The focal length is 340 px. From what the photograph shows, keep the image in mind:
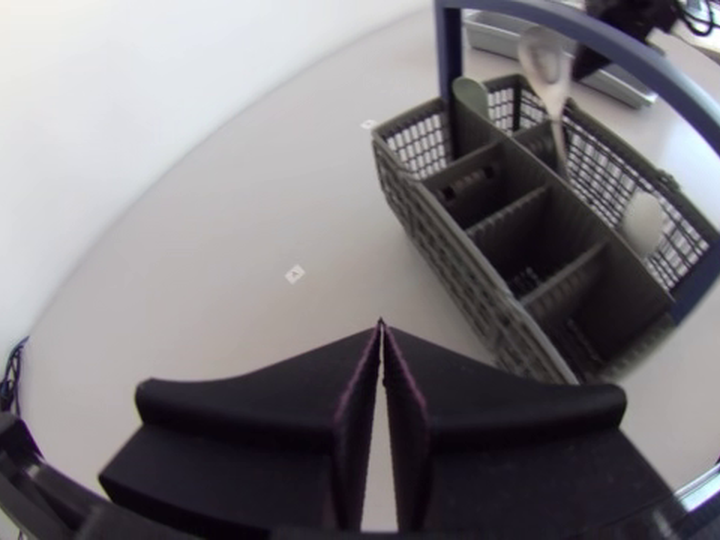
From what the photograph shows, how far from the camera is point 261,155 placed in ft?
1.505

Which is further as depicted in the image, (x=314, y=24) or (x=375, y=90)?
(x=314, y=24)

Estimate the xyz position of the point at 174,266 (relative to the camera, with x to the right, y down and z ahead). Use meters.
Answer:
(-0.237, -0.001, 0.390)

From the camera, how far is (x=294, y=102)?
1.695 feet

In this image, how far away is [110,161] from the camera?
443mm

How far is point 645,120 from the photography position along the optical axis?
31.4cm

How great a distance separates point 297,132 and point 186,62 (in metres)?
0.252

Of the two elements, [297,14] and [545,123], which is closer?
[545,123]

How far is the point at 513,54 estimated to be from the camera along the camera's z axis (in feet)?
1.419

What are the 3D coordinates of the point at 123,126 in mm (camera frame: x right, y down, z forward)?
(-399, -227, 429)

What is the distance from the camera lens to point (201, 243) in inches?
15.60

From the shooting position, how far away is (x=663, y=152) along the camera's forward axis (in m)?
0.283

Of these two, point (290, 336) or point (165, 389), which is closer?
point (165, 389)

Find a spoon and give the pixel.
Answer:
[545,68]

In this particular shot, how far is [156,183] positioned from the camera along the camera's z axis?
51.5 cm

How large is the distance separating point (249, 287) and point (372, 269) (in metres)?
0.130

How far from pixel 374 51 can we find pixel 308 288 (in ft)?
1.648

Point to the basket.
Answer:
(516,246)

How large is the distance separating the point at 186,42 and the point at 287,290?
0.459 meters
